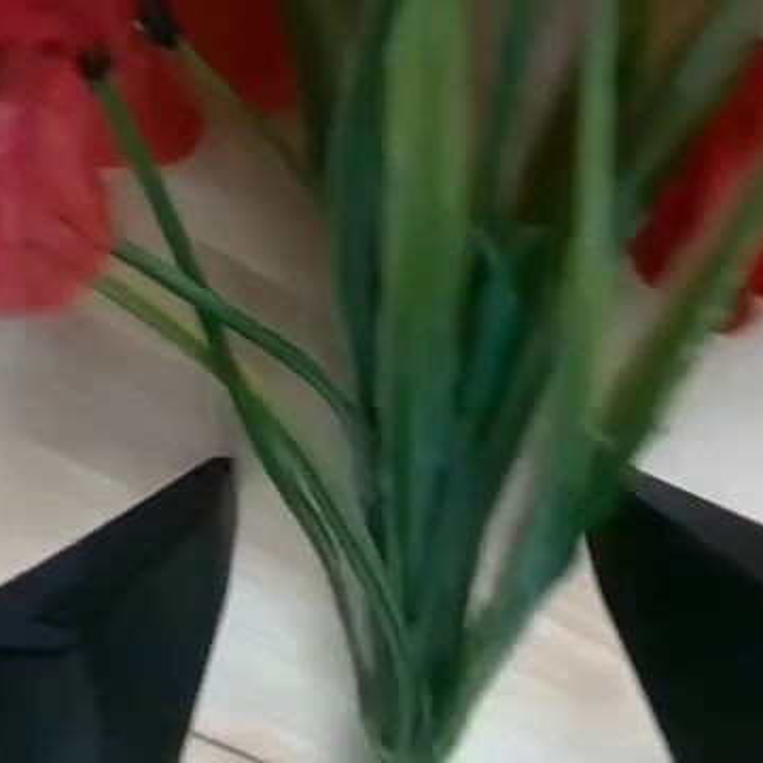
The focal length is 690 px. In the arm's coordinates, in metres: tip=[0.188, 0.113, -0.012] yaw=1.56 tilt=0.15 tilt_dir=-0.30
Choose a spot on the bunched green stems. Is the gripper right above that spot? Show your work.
Bunched green stems: pixel (407, 424)
Where the gripper would land: (425, 491)
Gap right in the image ≈ -0.004 m
Gap up in the image ≈ 0.025 m
Image right, in the arm's axes = (cos(yaw), sin(yaw)) = (cos(1.56), sin(1.56)) = (0.011, 1.000)
Image up, in the arm's axes = (-sin(yaw), cos(yaw)) = (-1.000, 0.011)
Move = gap right × image right + gap up × image up = -0.004 × (0.011, 1.000) + 0.025 × (-1.000, 0.011) = (-0.025, -0.004) m
Target = tip + move = (0.188, 0.113) + (-0.025, -0.004) = (0.163, 0.109) m
Length of the move = √((-0.025)² + (-0.004)²) = 0.025 m
Lined up (within 0.02 m)? 0.025 ≥ 0.02, so no
